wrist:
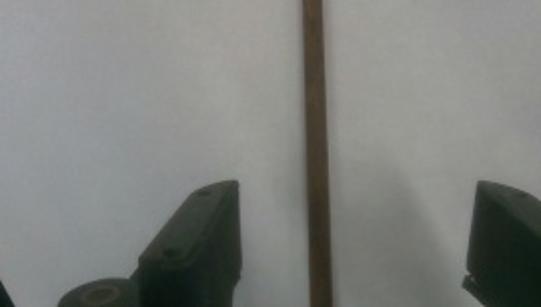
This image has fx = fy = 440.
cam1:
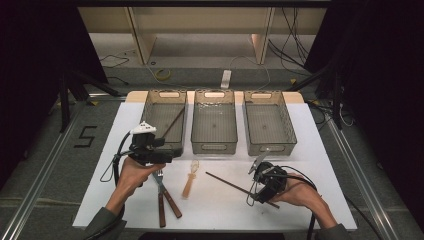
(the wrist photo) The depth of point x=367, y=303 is 12.9 cm.
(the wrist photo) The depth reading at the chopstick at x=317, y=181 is 13.3 cm.
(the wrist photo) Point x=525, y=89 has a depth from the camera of 12.7 cm.
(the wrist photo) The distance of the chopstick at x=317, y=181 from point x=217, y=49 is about 5.1 cm.
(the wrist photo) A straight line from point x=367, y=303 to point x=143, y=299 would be 8.1 cm long.
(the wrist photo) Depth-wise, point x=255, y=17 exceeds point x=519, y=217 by 6.3 cm.
